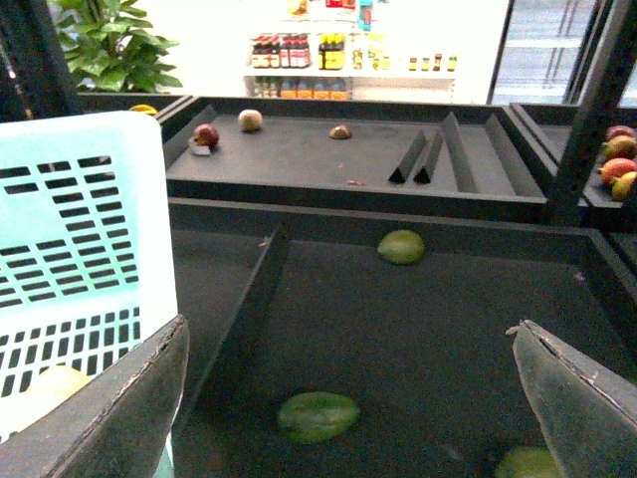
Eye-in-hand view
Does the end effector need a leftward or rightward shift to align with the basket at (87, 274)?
Confirmed: left.
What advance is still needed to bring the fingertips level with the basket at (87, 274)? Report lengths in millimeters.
246 millimeters.
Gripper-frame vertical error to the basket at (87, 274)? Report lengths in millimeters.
Go 152 millimeters down.
